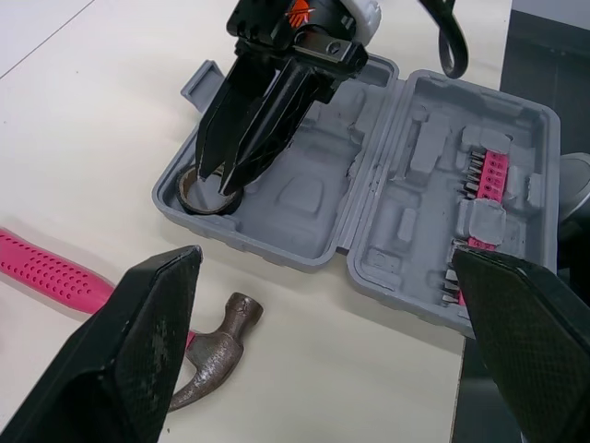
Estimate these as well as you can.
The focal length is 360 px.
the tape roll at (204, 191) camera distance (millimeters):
236
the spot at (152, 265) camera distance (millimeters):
77
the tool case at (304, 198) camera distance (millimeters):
243
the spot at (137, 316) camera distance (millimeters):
63
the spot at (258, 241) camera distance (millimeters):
226
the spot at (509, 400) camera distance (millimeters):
76
